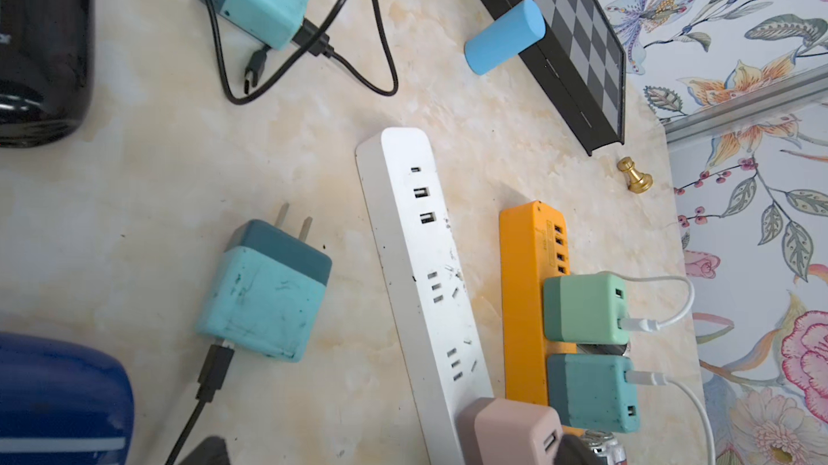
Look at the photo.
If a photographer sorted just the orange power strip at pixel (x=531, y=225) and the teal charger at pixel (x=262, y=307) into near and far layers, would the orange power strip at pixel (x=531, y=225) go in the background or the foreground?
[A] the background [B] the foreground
A
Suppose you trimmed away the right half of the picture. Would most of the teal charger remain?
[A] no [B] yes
B
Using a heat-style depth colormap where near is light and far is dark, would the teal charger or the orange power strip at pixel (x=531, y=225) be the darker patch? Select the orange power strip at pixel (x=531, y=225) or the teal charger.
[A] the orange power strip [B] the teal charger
A
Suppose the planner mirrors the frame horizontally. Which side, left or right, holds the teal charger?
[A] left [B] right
B
